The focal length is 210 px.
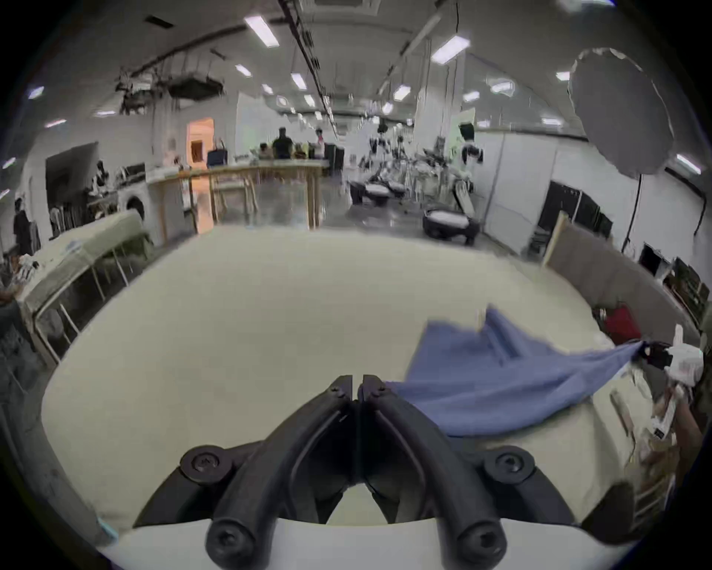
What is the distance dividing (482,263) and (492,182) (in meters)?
2.813

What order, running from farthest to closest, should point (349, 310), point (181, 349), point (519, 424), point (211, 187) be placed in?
point (211, 187) > point (349, 310) > point (181, 349) > point (519, 424)

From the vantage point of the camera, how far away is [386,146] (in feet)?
9.781

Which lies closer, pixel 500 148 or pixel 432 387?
pixel 432 387

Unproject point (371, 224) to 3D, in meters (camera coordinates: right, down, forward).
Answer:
(0.192, -0.810, 2.692)

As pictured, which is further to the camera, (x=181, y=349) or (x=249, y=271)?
(x=249, y=271)

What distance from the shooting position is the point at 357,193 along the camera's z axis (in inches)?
133.72

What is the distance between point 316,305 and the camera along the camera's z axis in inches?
19.58

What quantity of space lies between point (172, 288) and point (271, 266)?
32.6cm

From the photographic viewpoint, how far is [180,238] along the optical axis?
184.3 cm

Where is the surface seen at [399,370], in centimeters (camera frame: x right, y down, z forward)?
(7.9, 15.3, 36.0)

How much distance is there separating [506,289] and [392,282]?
469mm

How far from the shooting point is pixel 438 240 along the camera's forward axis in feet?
7.887

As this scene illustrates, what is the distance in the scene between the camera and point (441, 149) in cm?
450.0

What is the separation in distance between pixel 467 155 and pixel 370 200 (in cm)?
190.6

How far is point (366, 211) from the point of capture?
3.279 meters

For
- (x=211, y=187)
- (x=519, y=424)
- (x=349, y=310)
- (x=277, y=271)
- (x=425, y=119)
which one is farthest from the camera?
(x=425, y=119)

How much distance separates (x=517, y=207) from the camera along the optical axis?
2.232 meters

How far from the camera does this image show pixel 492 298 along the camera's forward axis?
0.607 metres

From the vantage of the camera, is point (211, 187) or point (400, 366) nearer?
point (400, 366)

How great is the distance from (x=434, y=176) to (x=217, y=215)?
3626 mm

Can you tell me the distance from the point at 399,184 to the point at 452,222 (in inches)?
105.86

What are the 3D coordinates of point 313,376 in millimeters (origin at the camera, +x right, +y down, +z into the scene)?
(-73, 153, 332)
